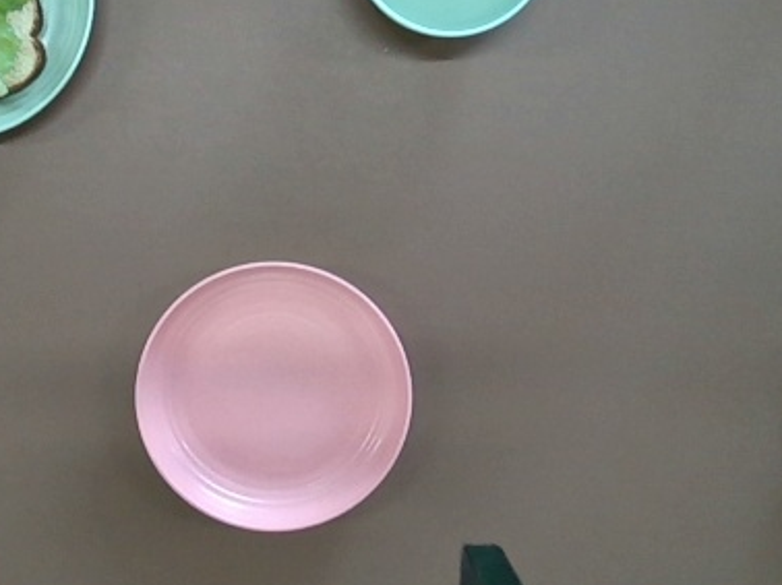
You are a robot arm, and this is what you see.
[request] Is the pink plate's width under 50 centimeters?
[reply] yep
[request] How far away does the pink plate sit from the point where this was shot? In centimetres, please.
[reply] about 59.7 centimeters
